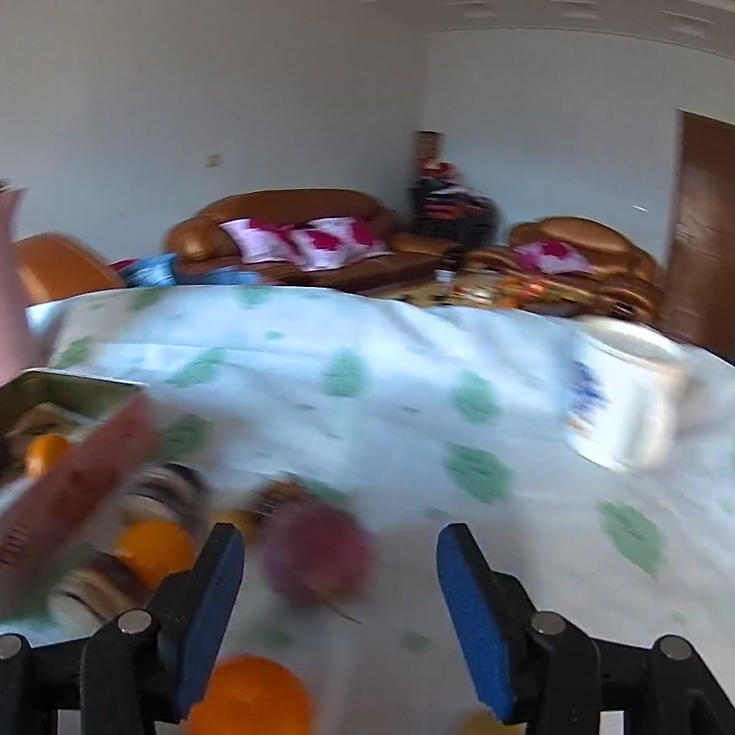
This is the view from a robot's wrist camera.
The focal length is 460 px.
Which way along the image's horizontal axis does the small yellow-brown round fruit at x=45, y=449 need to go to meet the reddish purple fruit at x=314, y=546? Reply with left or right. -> right
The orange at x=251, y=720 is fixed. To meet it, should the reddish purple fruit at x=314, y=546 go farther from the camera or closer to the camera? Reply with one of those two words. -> closer
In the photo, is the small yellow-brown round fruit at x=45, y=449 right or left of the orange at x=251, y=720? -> left
